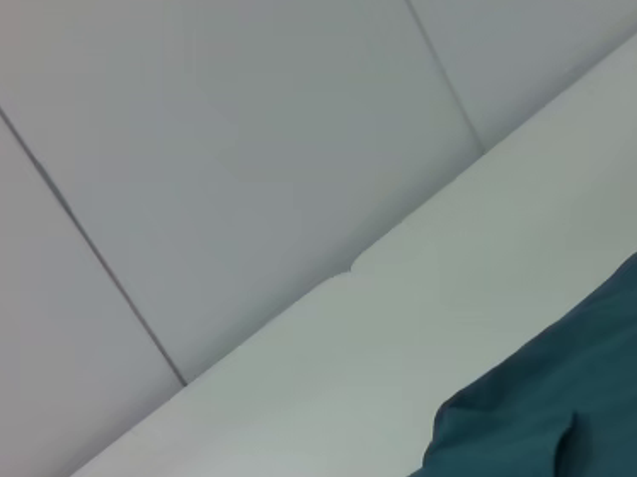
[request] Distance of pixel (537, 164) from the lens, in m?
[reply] 0.922 metres
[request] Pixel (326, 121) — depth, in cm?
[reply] 97.8 centimetres
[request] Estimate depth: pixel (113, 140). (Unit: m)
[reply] 0.892 metres
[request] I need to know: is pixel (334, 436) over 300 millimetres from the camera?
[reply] yep
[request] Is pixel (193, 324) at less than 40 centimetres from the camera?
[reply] nope
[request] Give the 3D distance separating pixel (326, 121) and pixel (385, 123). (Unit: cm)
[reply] 6.5 centimetres
